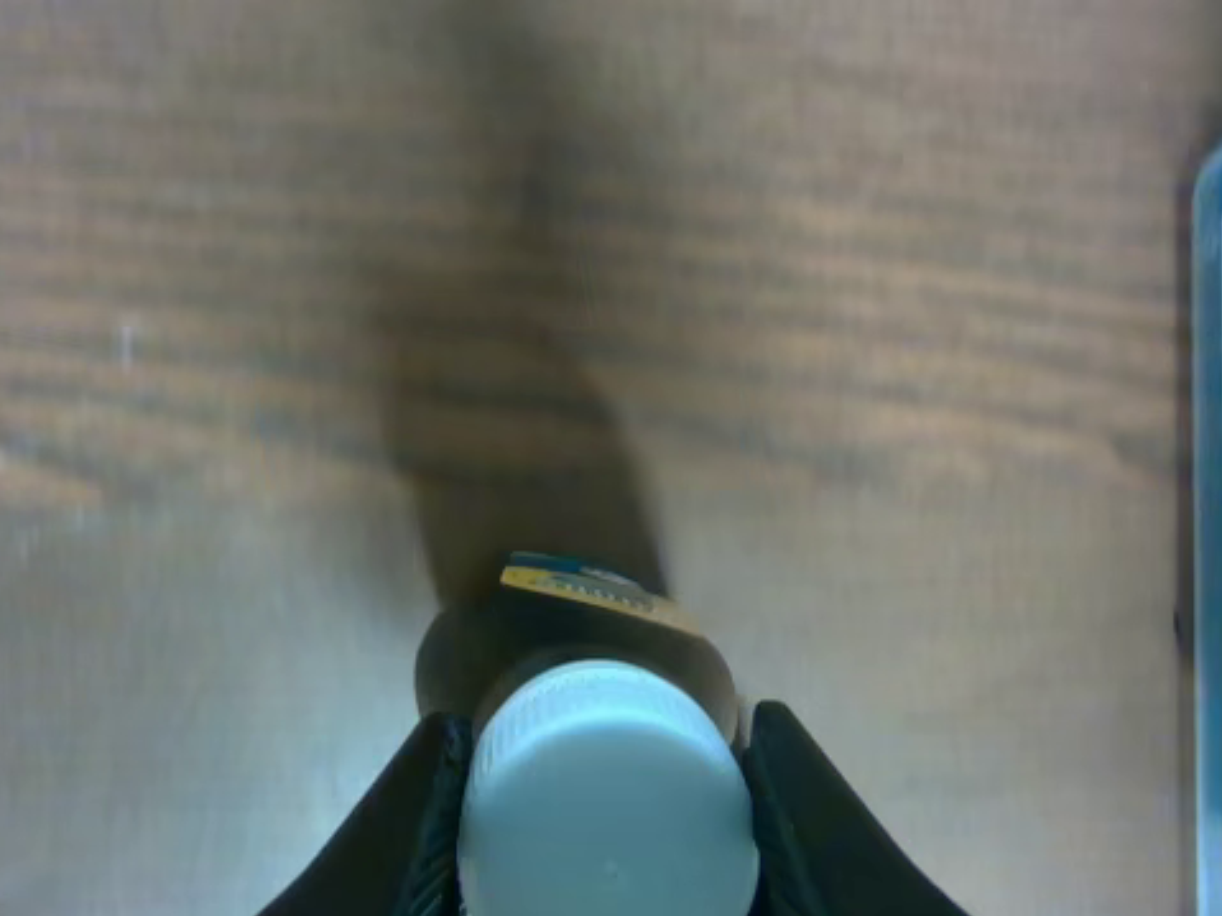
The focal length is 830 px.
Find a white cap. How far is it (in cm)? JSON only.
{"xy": [608, 802], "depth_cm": 7.4}
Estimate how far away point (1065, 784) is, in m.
0.202
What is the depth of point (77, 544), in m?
0.179
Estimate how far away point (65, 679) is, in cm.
17.7
